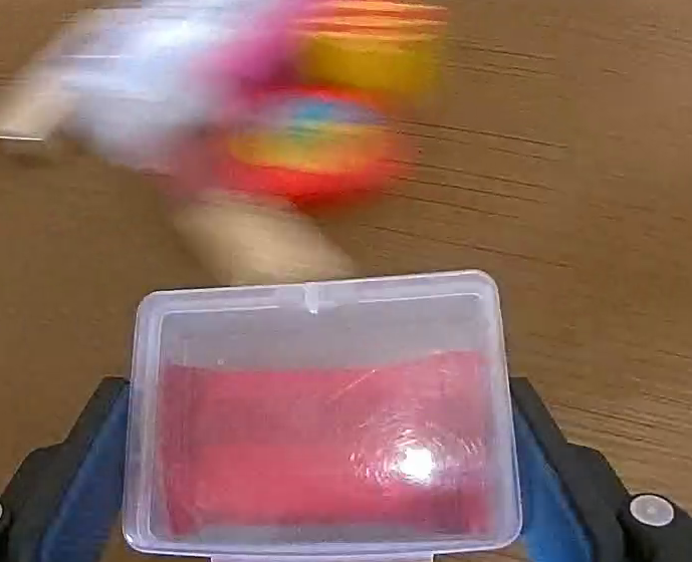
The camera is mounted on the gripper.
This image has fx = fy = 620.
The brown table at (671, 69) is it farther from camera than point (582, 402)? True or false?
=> True.
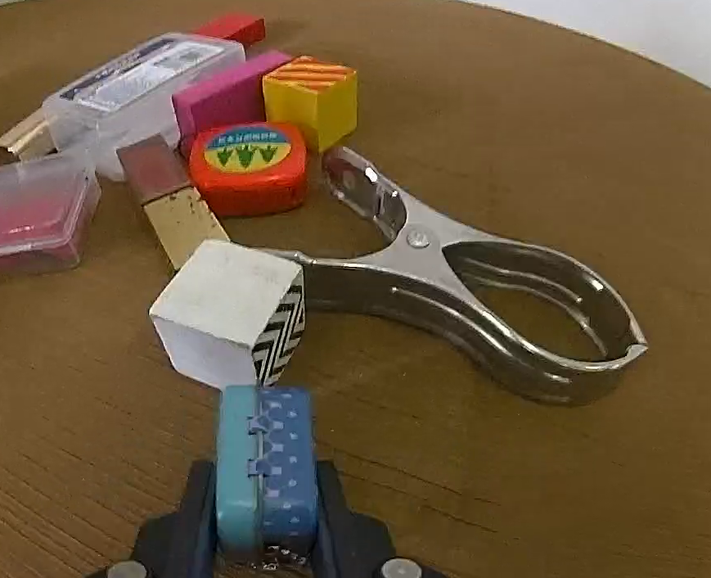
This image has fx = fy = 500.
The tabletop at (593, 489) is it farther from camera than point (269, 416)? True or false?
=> True.
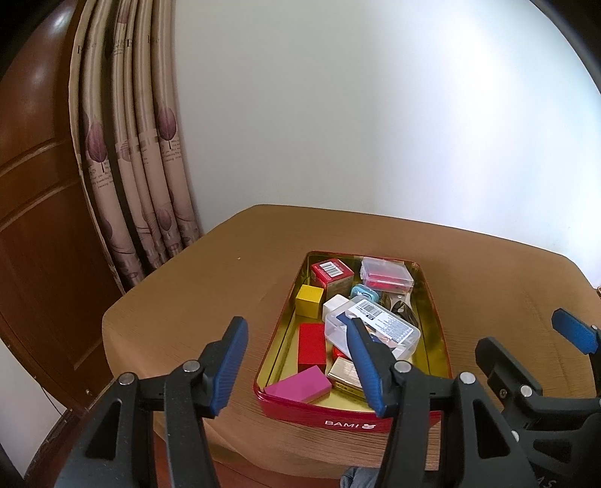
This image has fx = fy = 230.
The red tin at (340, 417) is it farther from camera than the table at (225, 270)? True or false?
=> False.
